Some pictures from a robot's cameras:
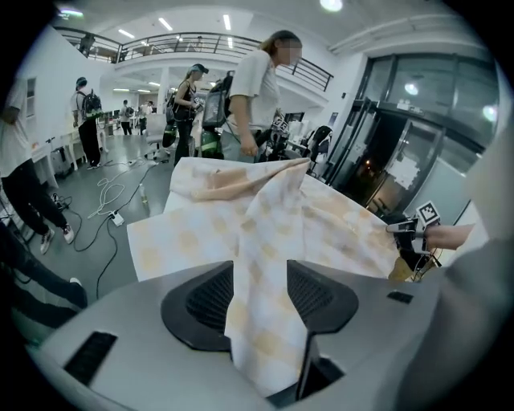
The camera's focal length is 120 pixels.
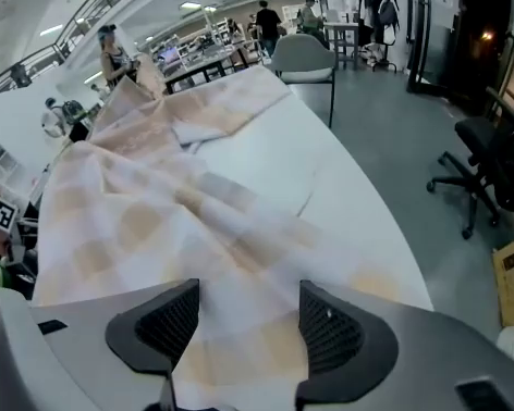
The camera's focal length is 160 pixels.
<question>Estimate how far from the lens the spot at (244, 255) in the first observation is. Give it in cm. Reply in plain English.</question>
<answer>About 19.4cm from the camera.</answer>
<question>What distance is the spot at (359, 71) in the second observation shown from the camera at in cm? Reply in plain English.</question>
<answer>Looks like 201.6cm.</answer>
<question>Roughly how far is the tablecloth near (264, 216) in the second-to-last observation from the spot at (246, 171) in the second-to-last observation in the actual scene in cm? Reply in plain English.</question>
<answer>I get 14.1cm.</answer>
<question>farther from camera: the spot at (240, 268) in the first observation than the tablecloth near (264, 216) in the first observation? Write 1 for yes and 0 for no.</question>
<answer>0</answer>
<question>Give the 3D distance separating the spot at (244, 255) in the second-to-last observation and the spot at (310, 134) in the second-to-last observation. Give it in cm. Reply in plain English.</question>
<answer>About 424.0cm apart.</answer>
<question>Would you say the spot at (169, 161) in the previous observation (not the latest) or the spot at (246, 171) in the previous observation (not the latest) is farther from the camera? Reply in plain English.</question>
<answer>The spot at (169, 161) in the previous observation (not the latest), I'd say.</answer>
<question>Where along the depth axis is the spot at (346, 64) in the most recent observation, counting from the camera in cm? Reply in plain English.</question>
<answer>It's roughly 223.1cm from the lens.</answer>
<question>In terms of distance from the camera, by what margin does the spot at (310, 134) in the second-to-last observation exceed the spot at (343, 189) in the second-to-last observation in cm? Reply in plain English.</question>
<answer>by 47.2cm</answer>
